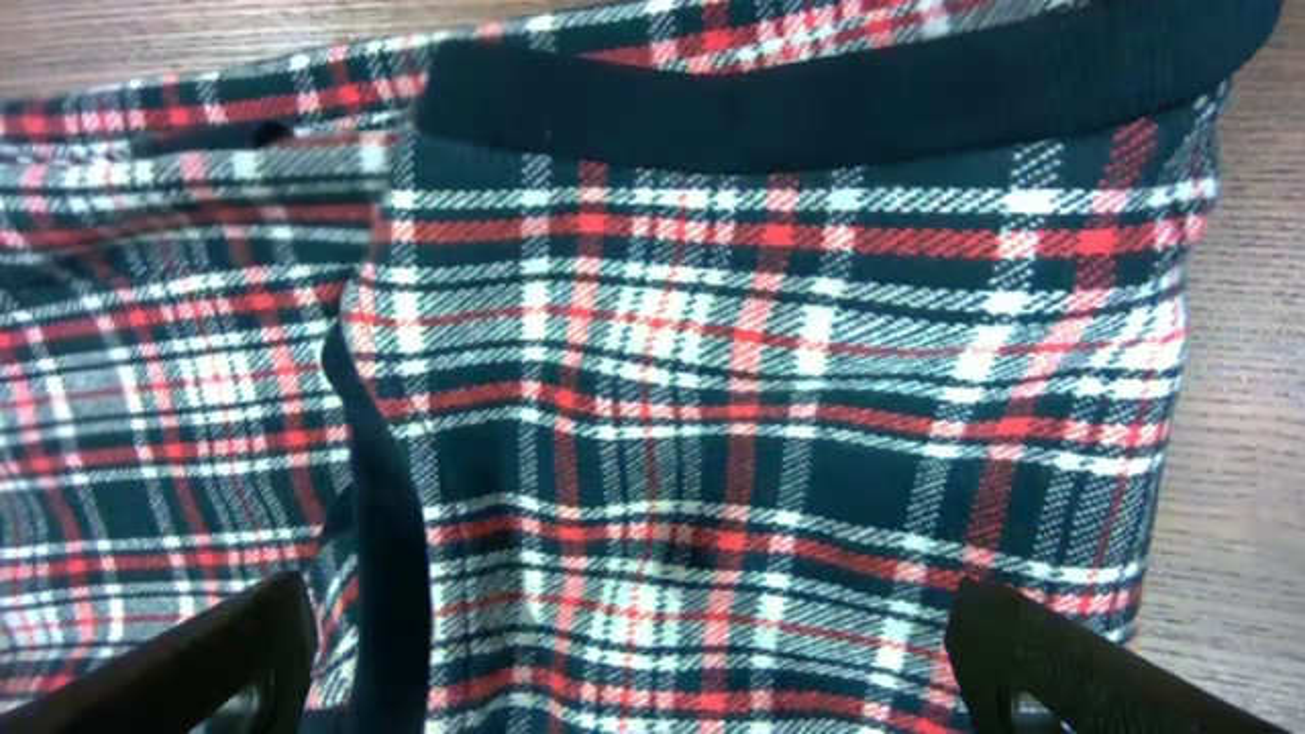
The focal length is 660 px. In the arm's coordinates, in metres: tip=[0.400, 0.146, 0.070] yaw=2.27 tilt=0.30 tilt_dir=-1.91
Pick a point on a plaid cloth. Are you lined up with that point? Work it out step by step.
Plaid cloth: pixel (763, 398)
Spot straight below the gripper: (663, 546)
Error right in the picture ≈ 0.016 m
Error up in the picture ≈ 0.028 m
Picture right, in the arm's axes = (cos(yaw), sin(yaw)) = (cos(2.27), sin(2.27)) = (-0.644, 0.765)
Picture up, in the arm's axes = (-sin(yaw), cos(yaw)) = (-0.765, -0.644)
Move = error right × picture right + error up × picture up = 0.016 × (-0.644, 0.765) + 0.028 × (-0.765, -0.644) = (-0.032, -0.006) m
New position = tip + move = (0.400, 0.146) + (-0.032, -0.006) = (0.368, 0.140) m
Distance to move = √((-0.032)² + (-0.006)²) = 0.033 m
Lined up (within 0.02 m)? 0.033 ≥ 0.02, so no
